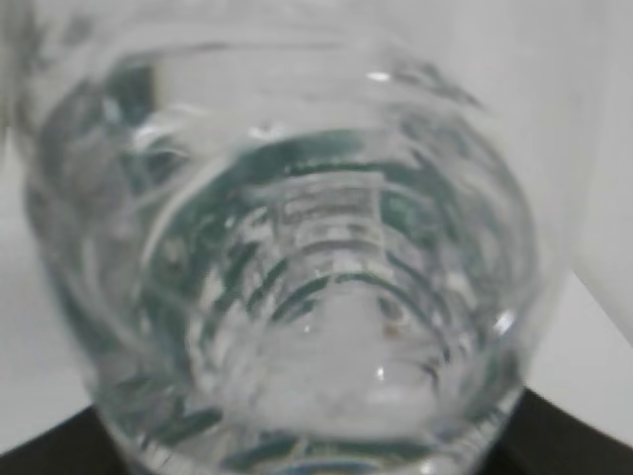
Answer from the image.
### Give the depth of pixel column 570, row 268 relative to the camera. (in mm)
494 millimetres

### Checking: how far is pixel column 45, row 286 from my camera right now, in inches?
11.8 inches

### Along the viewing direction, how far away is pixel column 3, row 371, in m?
0.267 metres

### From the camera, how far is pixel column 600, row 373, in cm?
43.6 centimetres

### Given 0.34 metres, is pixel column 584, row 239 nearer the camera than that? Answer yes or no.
no

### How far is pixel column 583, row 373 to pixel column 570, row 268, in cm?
10.9 centimetres

